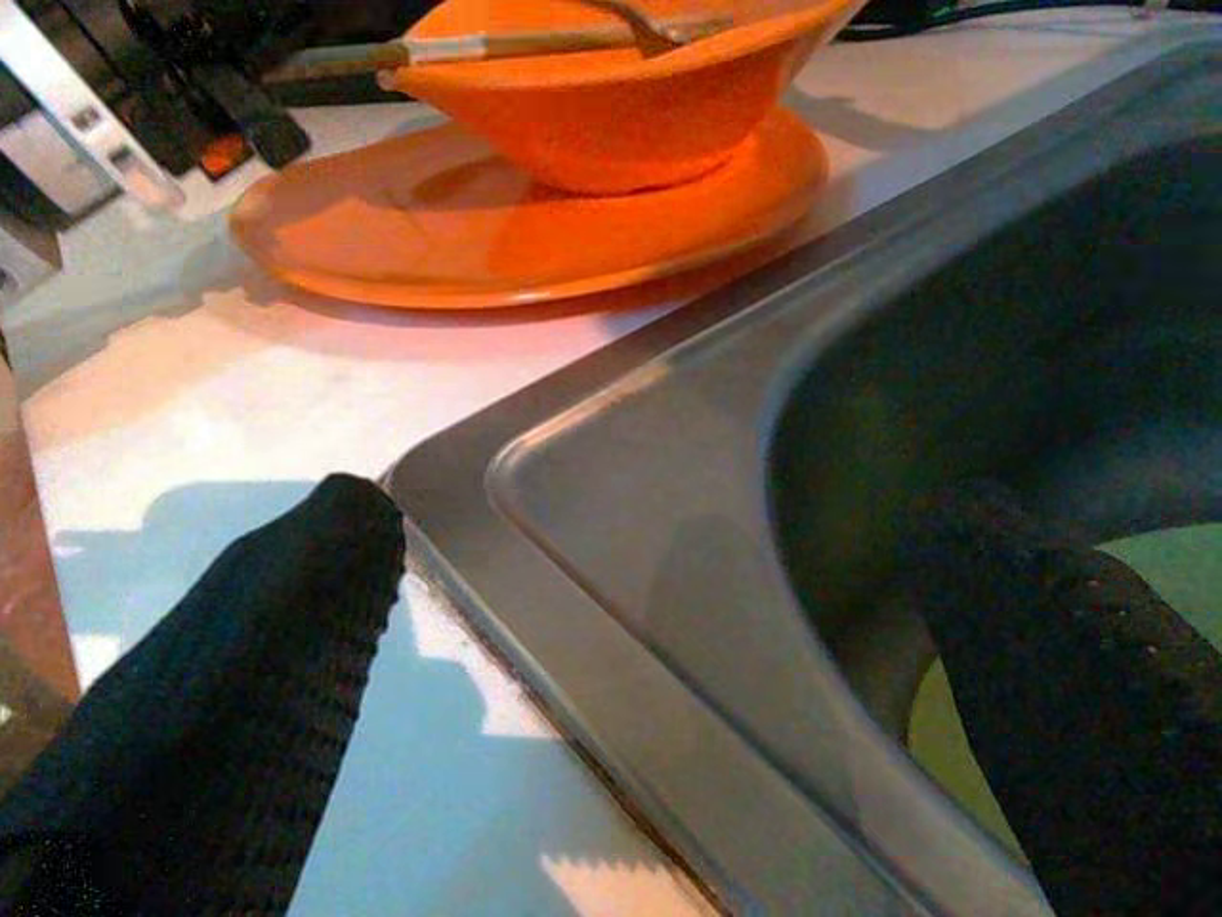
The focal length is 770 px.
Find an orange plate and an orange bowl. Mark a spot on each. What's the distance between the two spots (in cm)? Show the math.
Orange plate: pixel (417, 220), depth ≈ 29.9 cm
Orange bowl: pixel (600, 123), depth ≈ 23.9 cm
Difference across the image ≈ 7.4 cm
Depth difference = 29.9 - 23.9 = 6.0 cm
Total distance = √(difference across the image² + depth difference²) = √(7.4² + 6.0²) = 9.5 cm
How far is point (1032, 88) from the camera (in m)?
0.347
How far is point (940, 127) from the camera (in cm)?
32.7
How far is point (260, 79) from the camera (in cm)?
20.6
